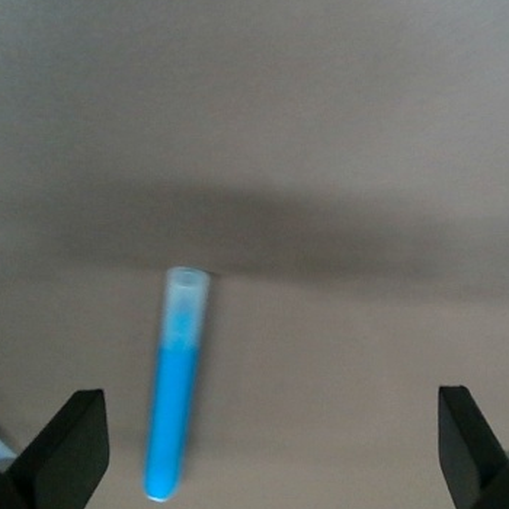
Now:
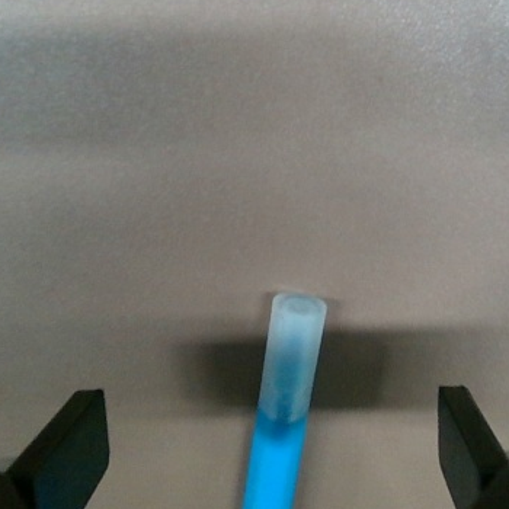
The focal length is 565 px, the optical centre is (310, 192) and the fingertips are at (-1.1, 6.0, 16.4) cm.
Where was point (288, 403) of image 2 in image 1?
[182, 341]
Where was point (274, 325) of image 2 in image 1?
[167, 288]
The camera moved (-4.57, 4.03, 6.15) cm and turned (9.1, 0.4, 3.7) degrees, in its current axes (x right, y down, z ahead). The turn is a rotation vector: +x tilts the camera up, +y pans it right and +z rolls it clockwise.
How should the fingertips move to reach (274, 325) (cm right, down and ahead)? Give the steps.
Match in image 1: (167, 288)
Lens distortion: small
Without the rotation = (167, 288) rotated by (-9.1, -0.4, -3.7) degrees = (166, 394)
Parallax in x = 166 - 274 = -108 px
Pixels from centre = 166 - 310 = -144 px
Depth = (focal length · move right - pixels from centre · move ahead) / parallax = (565 · (-4.57) - (-144) · 6.15) / (-108) = (-2582.05 - (-885.6)) / (-108) = -1696.45 / (-108) = 15.7 cm
Right of the camera = (x - centre x) · depth / focal length = (274 - 310) · 15.7 / 565 = -1.0 cm
Down from the camera = (y - centre y) · depth / focal length = (325 - 192) · 15.7 / 565 = 3.7 cm
From the fingertips = (right, down, depth) - fingertips = (-1.0, 3.7, 15.7) - (-1.1, 6.0, 16.4) = (0.1, -2.3, -0.7) cm
Is that point where the fingertips would close? no
